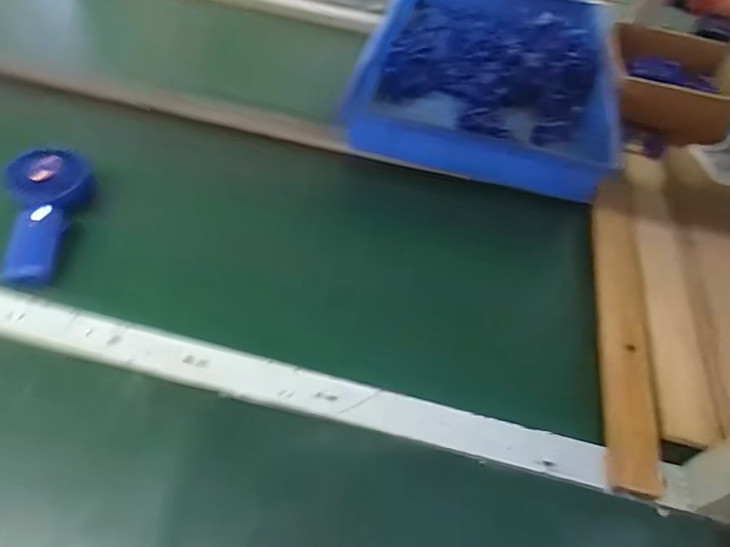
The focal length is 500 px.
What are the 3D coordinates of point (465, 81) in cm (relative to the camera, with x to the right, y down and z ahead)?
(16.5, -31.7, 82.9)

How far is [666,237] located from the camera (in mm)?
642

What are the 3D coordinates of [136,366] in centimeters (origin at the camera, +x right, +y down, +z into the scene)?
(-21.6, 8.8, 47.5)

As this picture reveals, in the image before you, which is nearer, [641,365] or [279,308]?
[641,365]

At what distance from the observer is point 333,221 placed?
2.211 ft

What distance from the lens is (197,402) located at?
459 millimetres

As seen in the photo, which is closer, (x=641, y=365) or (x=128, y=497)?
(x=128, y=497)

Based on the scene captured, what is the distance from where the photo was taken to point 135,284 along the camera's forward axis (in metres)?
0.62

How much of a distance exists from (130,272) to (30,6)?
118.7 cm

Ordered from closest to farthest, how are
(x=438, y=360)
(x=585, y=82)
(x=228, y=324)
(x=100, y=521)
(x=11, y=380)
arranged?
1. (x=100, y=521)
2. (x=11, y=380)
3. (x=438, y=360)
4. (x=228, y=324)
5. (x=585, y=82)

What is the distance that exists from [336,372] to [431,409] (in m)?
0.18

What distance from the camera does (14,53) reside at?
1.43 m

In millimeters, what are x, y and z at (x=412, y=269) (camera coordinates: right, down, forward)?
(59, -5, 626)

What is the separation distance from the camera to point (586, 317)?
0.53 metres

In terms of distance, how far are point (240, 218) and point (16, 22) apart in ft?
4.00

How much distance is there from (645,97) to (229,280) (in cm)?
67.5

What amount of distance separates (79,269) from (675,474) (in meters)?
0.67

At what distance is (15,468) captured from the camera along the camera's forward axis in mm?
407

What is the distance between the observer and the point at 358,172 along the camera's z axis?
0.67m

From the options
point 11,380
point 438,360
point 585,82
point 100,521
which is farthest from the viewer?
point 585,82

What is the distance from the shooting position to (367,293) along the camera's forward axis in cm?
64.5

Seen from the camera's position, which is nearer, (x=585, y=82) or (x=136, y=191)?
(x=136, y=191)

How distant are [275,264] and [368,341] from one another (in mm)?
164
